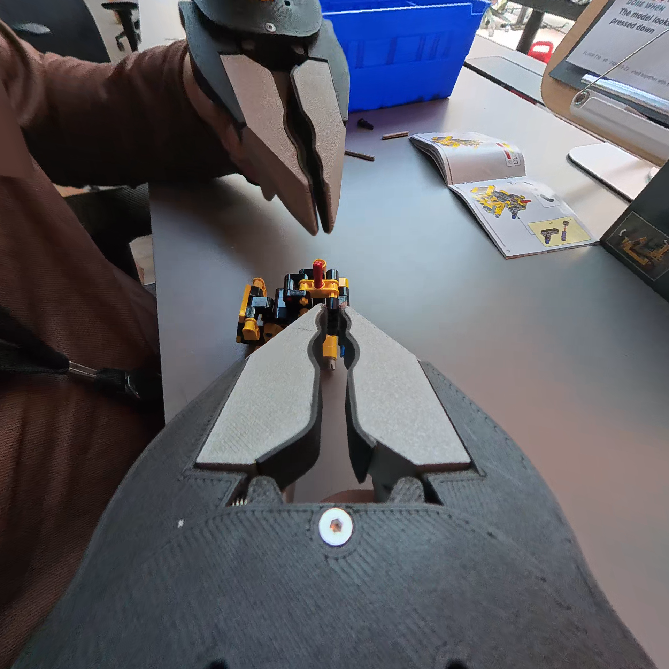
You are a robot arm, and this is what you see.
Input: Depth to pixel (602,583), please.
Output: 13.3 cm
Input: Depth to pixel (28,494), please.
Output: 13.2 cm
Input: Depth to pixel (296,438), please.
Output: 6.9 cm
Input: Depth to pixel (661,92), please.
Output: 24.5 cm
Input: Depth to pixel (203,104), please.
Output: 20.6 cm
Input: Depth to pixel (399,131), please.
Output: 39.0 cm
